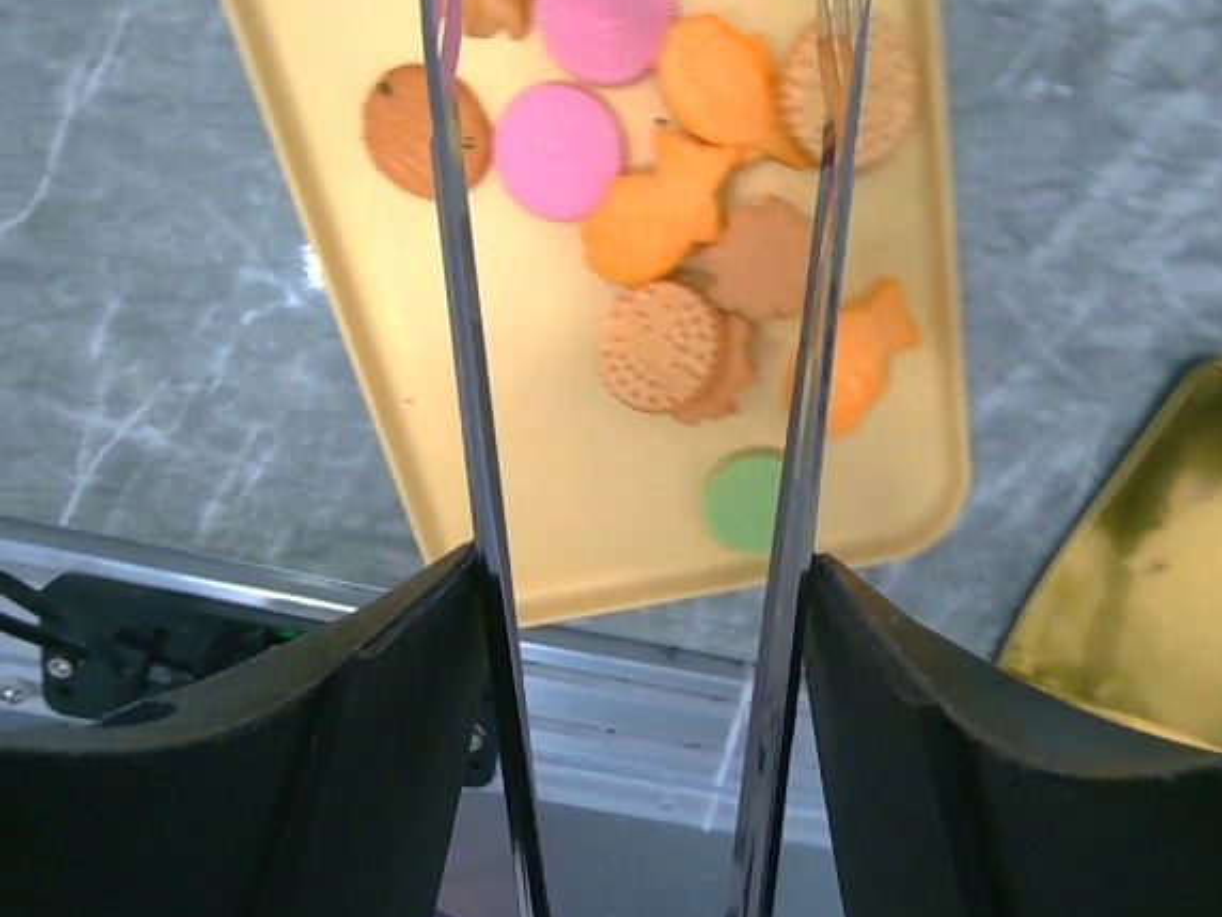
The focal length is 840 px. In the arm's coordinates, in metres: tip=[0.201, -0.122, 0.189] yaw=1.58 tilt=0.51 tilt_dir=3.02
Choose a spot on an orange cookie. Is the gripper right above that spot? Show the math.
Orange cookie: at (663, 338)
Going straight down, the gripper lands at: (636, 351)
Error right in the image: about 0.009 m
Error up in the image: about 0.005 m
Image right, in the arm's axes = (cos(yaw), sin(yaw)) = (cos(1.58), sin(1.58)) = (-0.009, 1.000)
Image up, in the arm's axes = (-sin(yaw), cos(yaw)) = (-1.000, -0.009)
Move = error right * image right + error up * image up = 0.009 * (-0.009, 1.000) + 0.005 * (-1.000, -0.009) = (-0.005, 0.009) m
Target = tip + move = (0.201, -0.122) + (-0.005, 0.009) = (0.196, -0.113) m
Distance to move = sqrt((-0.005)^2 + 0.009^2) = 0.010 m
Lined up (within 0.02 m)? 0.010 < 0.02, so yes
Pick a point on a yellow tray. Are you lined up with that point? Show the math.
Yellow tray: at (605, 477)
Going straight down, the gripper lands at: (636, 351)
Error right in the image: about -0.014 m
Error up in the image: about -0.057 m
Image right, in the arm's axes = (cos(yaw), sin(yaw)) = (cos(1.58), sin(1.58)) = (-0.009, 1.000)
Image up, in the arm's axes = (-sin(yaw), cos(yaw)) = (-1.000, -0.009)
Move = error right * image right + error up * image up = -0.014 * (-0.009, 1.000) + (-0.057) * (-1.000, -0.009) = (0.057, -0.013) m
Target = tip + move = (0.201, -0.122) + (0.057, -0.013) = (0.258, -0.135) m
Distance to move = sqrt(0.057^2 + (-0.013)^2) = 0.058 m
Lined up (within 0.02 m)? 0.058 >= 0.02, so no
